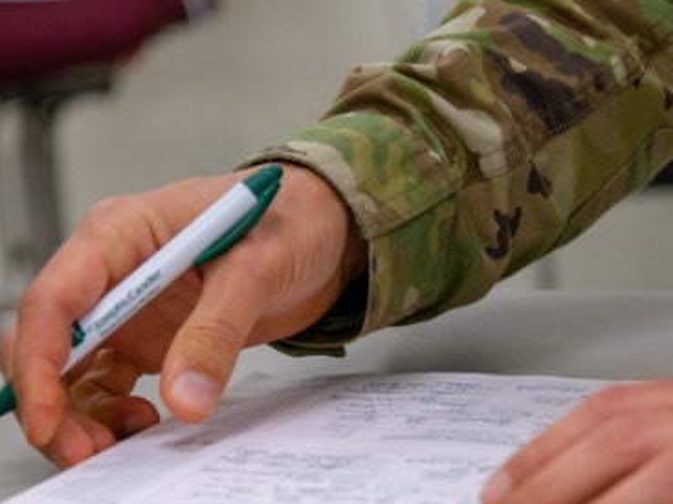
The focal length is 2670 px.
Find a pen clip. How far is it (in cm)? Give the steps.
Position in the image: (242, 222)
Opposite edges: (200, 266), (281, 169)
Size in pixels = sqrt((281 - 200)**2 + (266 - 169)**2) = 126 px
Actual size ~ 4.8 cm
Depth = focal length * actual size / size in pixels = 2670 * 4.8 / 126 = 101.7 cm
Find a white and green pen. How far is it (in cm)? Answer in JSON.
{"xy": [162, 272], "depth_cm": 99.9}
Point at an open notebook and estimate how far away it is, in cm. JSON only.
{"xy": [297, 468], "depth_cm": 92.6}
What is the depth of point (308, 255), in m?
1.040
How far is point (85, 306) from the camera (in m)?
1.003
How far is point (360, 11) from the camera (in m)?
3.078
